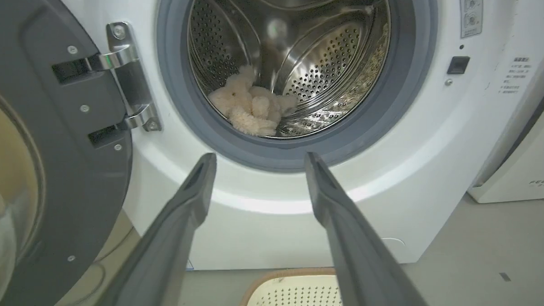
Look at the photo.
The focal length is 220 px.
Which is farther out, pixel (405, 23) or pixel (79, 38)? Pixel (405, 23).
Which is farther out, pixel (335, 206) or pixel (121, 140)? Pixel (121, 140).
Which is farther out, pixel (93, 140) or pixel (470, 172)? Pixel (470, 172).
